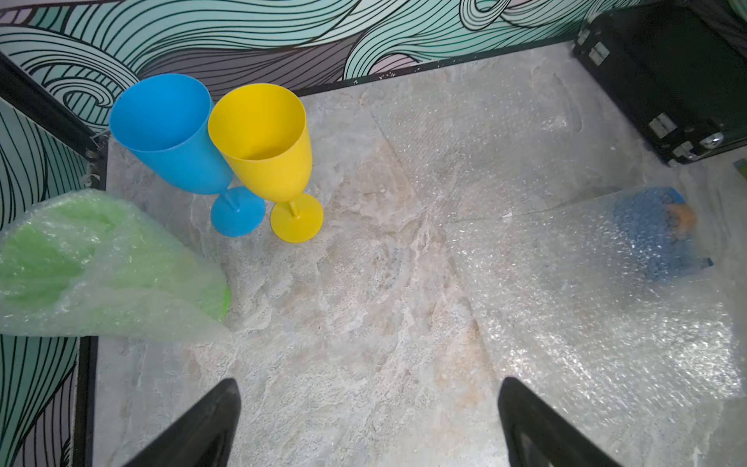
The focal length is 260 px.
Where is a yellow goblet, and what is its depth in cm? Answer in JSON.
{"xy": [263, 133], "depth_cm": 27.6}
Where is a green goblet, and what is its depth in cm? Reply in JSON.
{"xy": [100, 263], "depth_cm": 16.0}
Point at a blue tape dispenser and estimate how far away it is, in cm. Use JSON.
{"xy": [655, 235], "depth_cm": 38.2}
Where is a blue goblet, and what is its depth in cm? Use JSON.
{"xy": [169, 133], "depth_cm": 26.8}
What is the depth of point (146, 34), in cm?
36.0
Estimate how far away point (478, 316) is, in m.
0.337
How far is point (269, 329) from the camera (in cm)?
32.6
